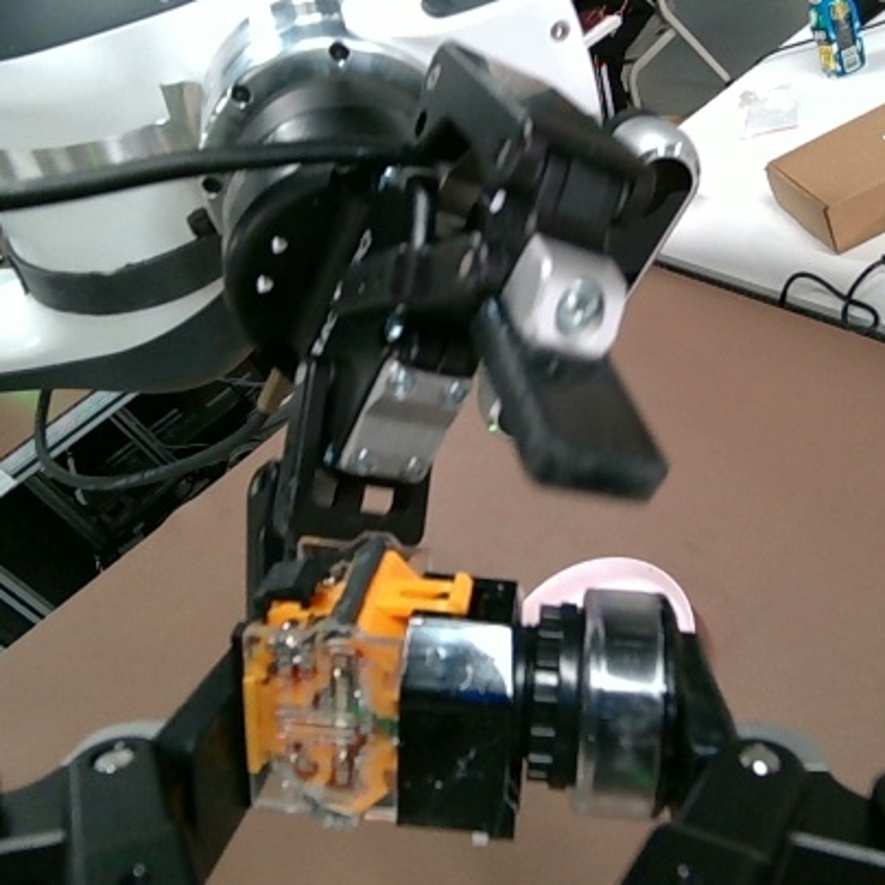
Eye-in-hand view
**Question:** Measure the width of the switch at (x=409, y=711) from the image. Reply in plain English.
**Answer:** That'd be about 18 millimeters.

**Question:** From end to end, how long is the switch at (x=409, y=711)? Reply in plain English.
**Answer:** Maybe 31 millimeters.

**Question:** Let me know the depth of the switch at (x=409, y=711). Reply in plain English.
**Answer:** Roughly 123 millimeters from the viewpoint.

